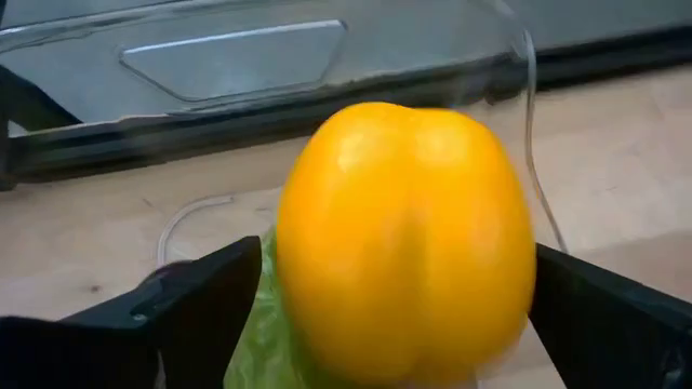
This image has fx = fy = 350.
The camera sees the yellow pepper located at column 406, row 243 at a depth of 8.2 cm.
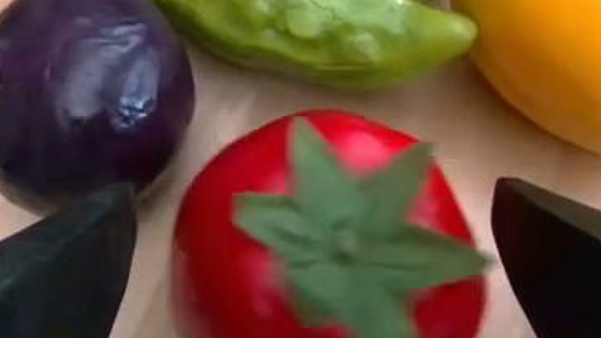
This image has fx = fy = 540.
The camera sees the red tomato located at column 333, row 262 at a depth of 9.3 cm.
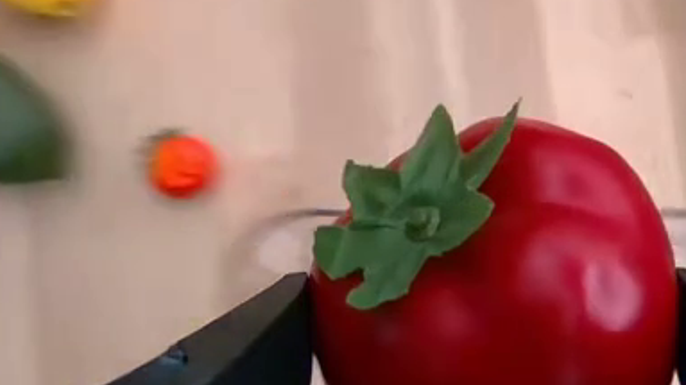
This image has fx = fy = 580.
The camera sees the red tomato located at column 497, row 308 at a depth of 7.6 cm.
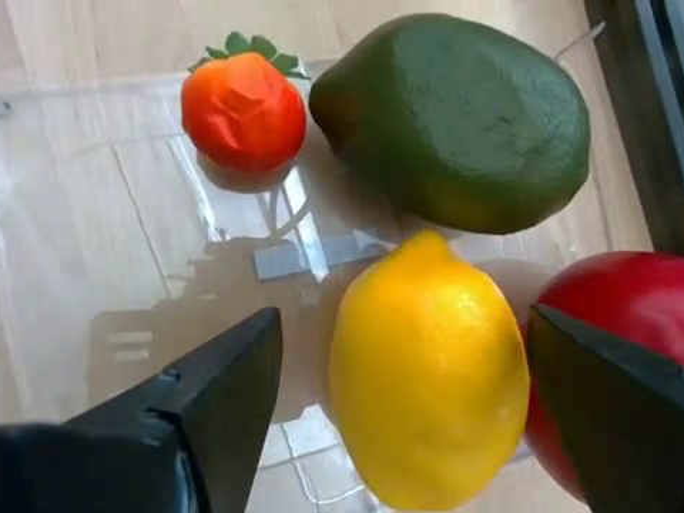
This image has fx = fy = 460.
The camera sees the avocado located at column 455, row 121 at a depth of 10.8 cm.
